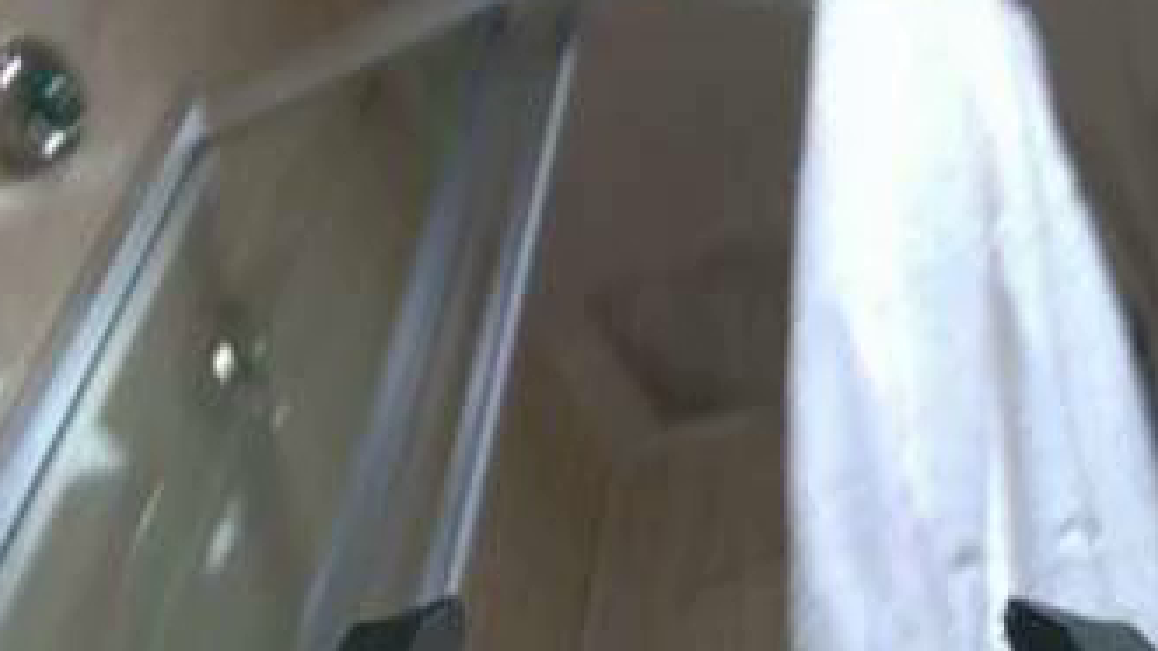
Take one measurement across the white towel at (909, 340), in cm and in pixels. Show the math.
Physical size ≈ 21.1 cm
Edges: (792, 339), (1128, 342)
Apparent size = sqrt((1128 - 792)^2 + (342 - 339)^2) = 336 px
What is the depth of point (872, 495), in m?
0.614
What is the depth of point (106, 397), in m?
0.988
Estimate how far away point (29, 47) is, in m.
1.005
